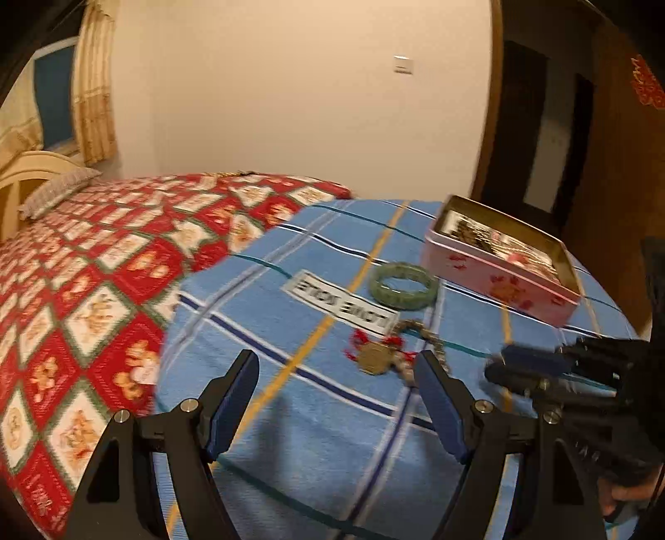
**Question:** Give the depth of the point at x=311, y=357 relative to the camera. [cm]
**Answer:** 16.7 cm

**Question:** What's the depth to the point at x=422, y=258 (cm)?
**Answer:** 26.4 cm

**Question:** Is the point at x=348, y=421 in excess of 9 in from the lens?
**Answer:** no

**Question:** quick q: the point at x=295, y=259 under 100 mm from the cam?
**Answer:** no

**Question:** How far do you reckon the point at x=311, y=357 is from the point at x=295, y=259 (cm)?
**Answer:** 10.8 cm

